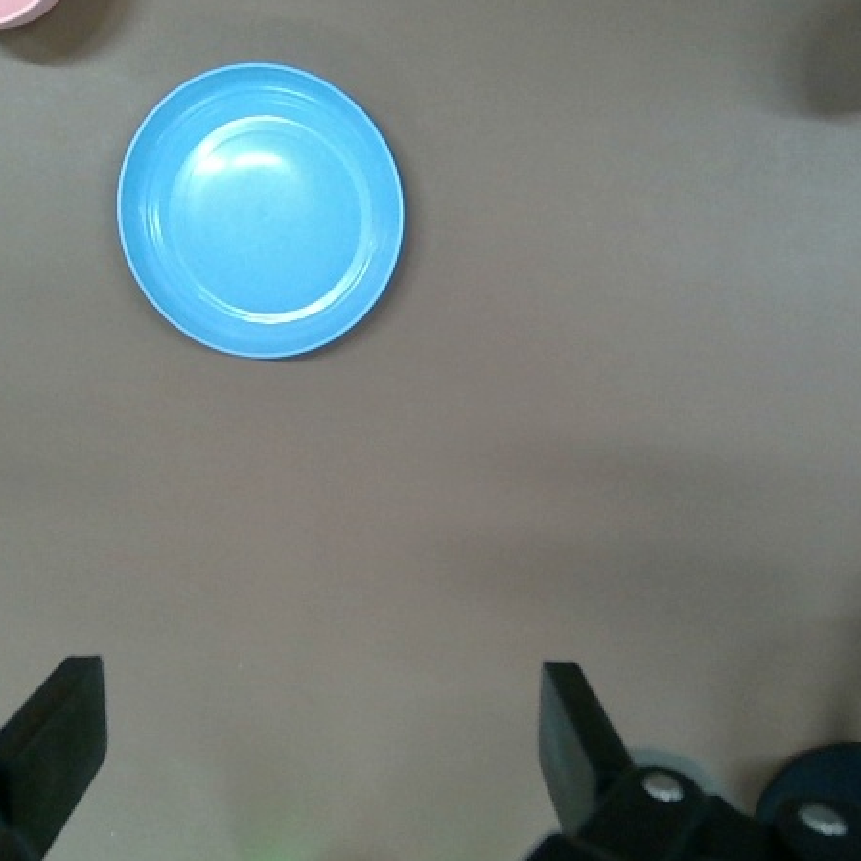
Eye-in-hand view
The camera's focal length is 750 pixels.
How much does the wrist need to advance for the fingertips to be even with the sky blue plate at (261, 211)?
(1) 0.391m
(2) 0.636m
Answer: (1) 0.391m
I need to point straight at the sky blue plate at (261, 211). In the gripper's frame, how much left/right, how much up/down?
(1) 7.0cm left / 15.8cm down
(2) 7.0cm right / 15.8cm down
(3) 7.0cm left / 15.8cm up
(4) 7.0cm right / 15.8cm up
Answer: (3) 7.0cm left / 15.8cm up
